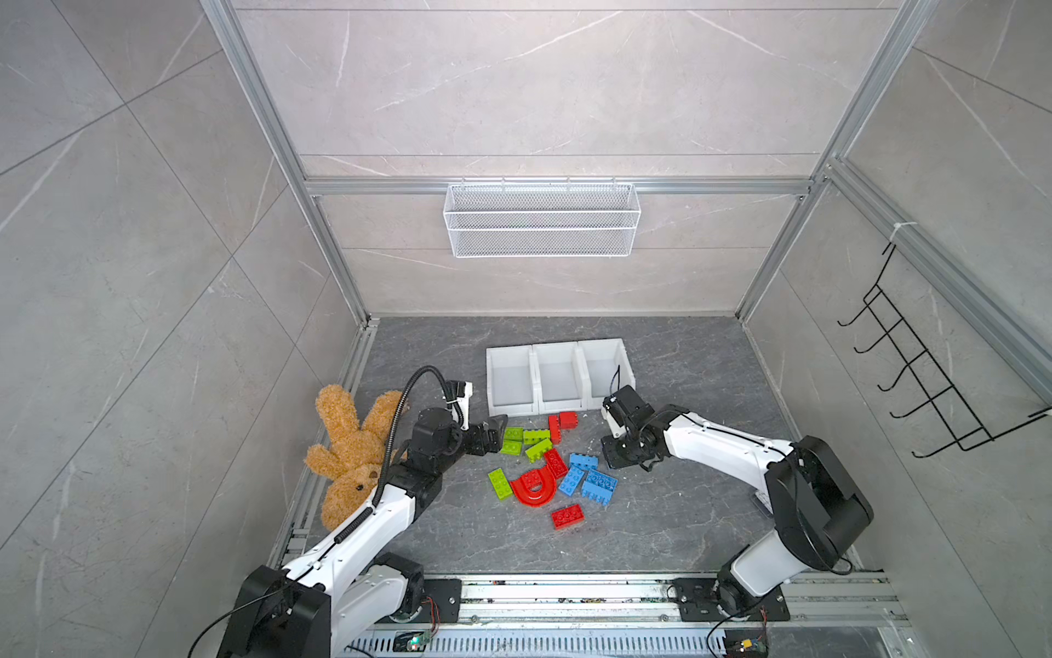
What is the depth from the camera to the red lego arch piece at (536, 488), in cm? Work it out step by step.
Actual span ≈ 9.0 cm
Edges: (521, 503), (551, 473)
Apparent span = √((551 - 521)² + (503 - 473)²) = 42 px
Focal length ≈ 400 px
Distance = focal length · actual span / apparent span = 400 · 9.0 / 42 = 85.7 cm
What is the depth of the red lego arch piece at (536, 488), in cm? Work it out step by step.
Actual span ≈ 8.6 cm
Edges: (522, 474), (550, 502)
Apparent span = √((550 - 522)² + (502 - 474)²) = 40 px
Distance = focal length · actual span / apparent span = 400 · 8.6 / 40 = 86.0 cm
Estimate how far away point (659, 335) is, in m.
1.187
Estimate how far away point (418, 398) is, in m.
1.046
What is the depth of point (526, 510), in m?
0.860
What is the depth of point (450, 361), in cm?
112.2
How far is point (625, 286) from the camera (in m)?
1.197
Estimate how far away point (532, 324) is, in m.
1.214
